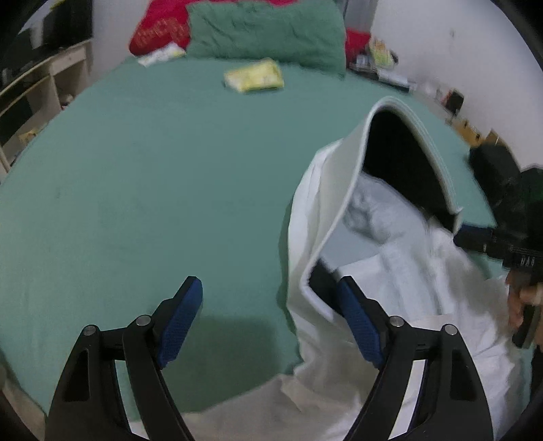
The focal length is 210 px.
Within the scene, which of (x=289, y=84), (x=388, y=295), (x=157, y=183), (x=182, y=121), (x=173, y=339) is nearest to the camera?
(x=173, y=339)

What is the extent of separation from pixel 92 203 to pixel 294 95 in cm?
39.8

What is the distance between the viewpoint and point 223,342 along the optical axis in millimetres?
119

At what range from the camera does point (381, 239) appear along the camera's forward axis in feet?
0.55

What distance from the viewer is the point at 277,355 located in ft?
0.39

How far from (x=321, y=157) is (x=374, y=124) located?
69 mm

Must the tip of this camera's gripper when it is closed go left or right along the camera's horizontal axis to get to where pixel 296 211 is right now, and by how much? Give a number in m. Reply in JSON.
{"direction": "right", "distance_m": 0.022}

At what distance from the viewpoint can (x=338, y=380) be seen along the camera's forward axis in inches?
4.16

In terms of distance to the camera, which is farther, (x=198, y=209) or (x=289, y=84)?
(x=289, y=84)

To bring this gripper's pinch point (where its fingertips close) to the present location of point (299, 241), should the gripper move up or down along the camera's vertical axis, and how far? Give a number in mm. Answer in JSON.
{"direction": "up", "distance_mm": 20}

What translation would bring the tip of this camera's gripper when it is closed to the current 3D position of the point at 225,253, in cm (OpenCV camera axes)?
(-3.3, -1.0, 2.7)

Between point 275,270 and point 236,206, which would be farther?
point 236,206

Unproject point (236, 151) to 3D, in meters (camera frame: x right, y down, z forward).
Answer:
(-0.037, -0.082, 0.233)

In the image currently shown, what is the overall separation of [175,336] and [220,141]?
0.738ft

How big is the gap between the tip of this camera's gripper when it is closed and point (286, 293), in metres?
0.03

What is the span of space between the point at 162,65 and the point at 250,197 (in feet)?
2.31

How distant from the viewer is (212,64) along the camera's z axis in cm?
51.0

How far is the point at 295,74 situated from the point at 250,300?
1.983 ft

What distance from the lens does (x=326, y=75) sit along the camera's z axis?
565mm

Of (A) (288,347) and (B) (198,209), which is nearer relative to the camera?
(A) (288,347)

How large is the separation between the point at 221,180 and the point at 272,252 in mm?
90

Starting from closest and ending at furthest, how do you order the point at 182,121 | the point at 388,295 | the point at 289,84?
the point at 388,295, the point at 182,121, the point at 289,84

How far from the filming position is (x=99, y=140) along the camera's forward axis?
0.23 m

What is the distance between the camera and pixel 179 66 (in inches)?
19.16

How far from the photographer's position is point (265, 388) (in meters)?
0.10

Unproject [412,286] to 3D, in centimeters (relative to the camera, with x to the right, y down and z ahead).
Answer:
(12.8, 5.8, 14.8)

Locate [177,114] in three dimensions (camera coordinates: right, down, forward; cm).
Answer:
(-14.5, -17.0, 27.9)
